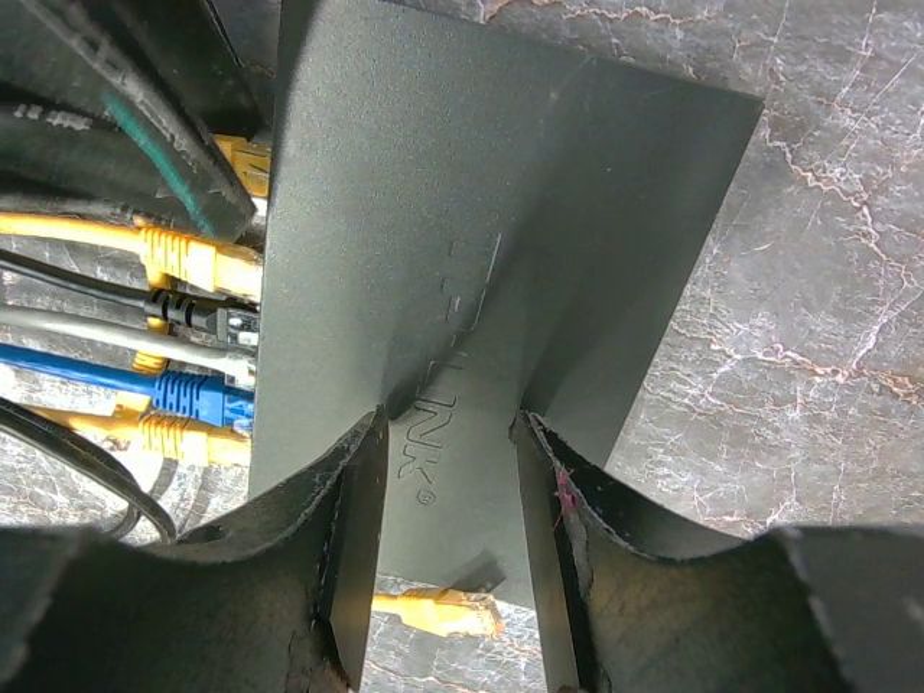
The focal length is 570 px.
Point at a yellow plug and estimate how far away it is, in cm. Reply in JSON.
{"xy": [441, 612], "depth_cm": 18.3}
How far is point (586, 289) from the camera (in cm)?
13.4
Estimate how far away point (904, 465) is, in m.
0.176
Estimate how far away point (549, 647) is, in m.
0.103
